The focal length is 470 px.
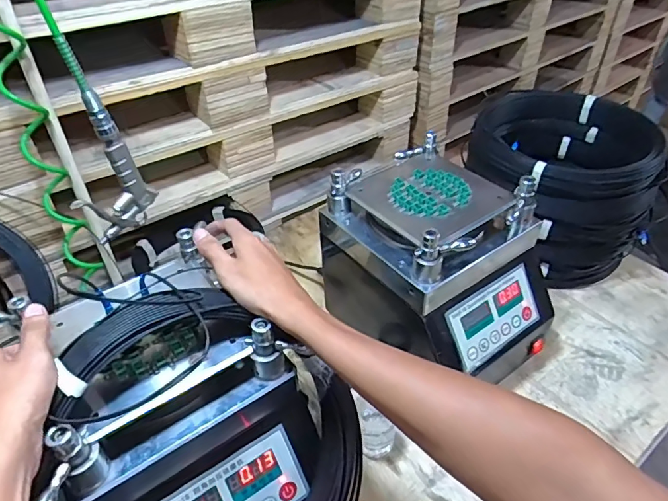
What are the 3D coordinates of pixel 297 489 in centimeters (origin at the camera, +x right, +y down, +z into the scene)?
(-3.8, 25.0, 49.2)

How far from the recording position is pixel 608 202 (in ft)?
2.413

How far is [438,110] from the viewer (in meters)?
1.322

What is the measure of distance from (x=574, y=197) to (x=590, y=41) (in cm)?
126.5

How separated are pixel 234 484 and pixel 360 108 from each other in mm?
1040

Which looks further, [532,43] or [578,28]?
[578,28]

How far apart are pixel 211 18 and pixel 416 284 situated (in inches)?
24.51

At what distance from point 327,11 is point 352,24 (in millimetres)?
109

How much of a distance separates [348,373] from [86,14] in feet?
2.236

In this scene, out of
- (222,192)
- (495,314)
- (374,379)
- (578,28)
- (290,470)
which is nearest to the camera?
(374,379)

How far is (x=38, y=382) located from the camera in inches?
13.96

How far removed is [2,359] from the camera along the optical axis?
37.0cm

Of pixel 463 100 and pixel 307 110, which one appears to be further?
pixel 463 100

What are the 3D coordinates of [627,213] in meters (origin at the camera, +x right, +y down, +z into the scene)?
(0.472, -0.060, 0.755)

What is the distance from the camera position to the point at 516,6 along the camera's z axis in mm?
1411

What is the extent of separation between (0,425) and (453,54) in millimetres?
1272

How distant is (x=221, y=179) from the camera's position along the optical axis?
3.367ft

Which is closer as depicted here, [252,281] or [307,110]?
[252,281]

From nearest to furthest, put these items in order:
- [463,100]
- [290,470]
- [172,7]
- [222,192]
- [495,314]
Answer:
1. [290,470]
2. [495,314]
3. [172,7]
4. [222,192]
5. [463,100]

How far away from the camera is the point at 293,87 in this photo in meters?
1.087

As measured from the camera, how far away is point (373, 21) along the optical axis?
1.063 metres

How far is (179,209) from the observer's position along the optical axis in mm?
971

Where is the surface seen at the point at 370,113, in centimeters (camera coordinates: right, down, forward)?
(9.6, -36.0, 123.1)
